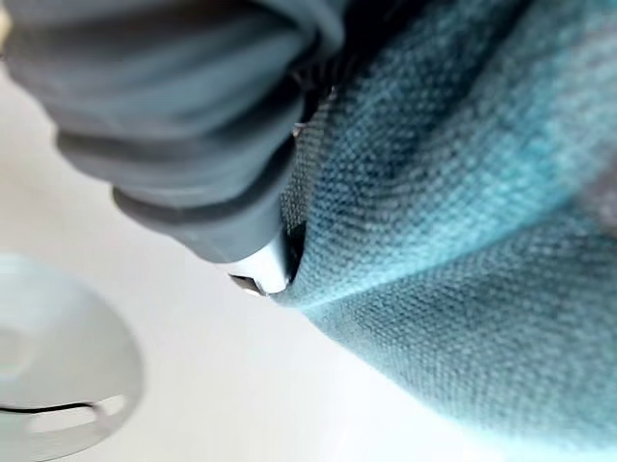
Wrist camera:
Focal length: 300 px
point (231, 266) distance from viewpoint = 3.3 inches.
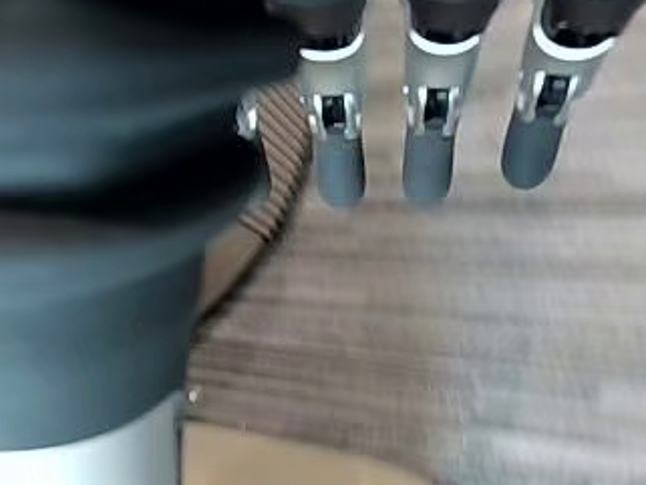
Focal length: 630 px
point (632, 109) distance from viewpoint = 25.8 inches.
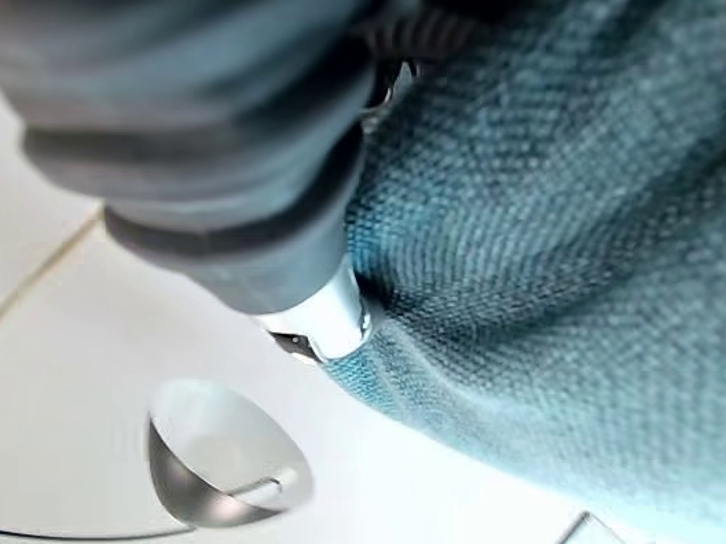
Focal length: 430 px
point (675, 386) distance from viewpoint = 3.0 inches.
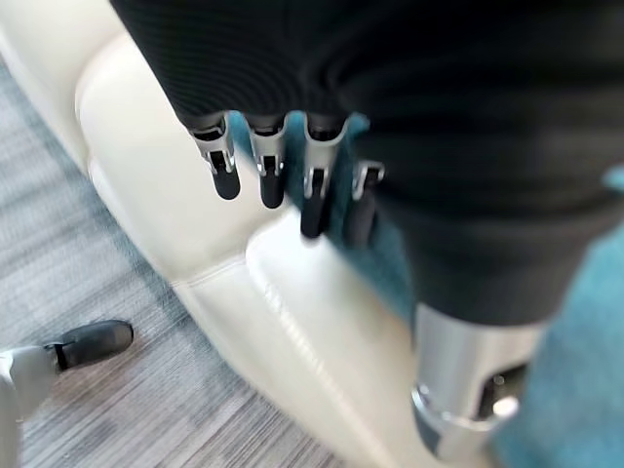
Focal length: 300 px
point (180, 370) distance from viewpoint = 22.9 inches.
